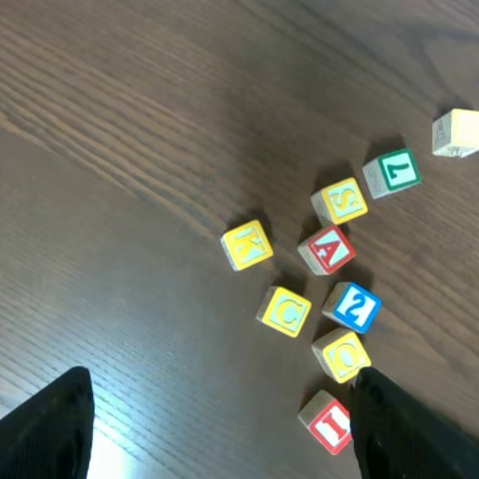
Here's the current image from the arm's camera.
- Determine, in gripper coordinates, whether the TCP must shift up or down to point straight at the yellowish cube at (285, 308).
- down
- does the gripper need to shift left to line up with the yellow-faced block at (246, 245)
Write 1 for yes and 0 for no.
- 0
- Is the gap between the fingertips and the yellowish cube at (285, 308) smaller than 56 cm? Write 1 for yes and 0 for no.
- 1
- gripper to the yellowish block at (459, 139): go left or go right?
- right
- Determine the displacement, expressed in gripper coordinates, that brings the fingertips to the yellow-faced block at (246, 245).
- right: 2.2 cm, down: 7.6 cm and forward: 22.3 cm
